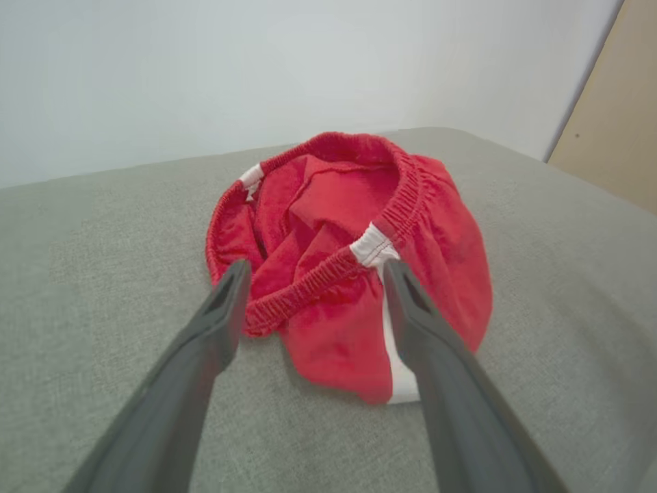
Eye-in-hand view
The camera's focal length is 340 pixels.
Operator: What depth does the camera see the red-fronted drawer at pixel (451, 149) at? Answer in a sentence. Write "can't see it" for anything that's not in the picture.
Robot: can't see it
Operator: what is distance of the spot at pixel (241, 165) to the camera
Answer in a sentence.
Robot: The camera is 15.7 inches from the spot at pixel (241, 165).
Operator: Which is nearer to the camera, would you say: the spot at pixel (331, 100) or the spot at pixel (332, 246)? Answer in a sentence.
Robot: The spot at pixel (332, 246) is the nearer one.
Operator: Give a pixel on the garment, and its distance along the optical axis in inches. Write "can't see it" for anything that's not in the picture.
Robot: (345, 273), 6.8 inches
